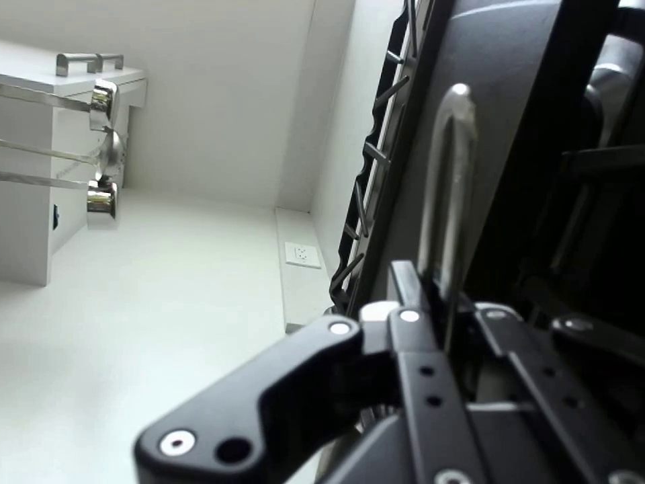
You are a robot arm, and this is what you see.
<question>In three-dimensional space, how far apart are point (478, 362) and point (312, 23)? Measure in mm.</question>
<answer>1359 mm</answer>
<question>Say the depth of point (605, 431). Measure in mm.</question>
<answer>78 mm</answer>
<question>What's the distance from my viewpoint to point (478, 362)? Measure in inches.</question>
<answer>4.5 in</answer>
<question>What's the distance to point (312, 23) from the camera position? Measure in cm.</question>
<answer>132.5 cm</answer>
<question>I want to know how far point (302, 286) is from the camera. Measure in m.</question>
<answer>1.002 m</answer>
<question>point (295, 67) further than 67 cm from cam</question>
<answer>yes</answer>
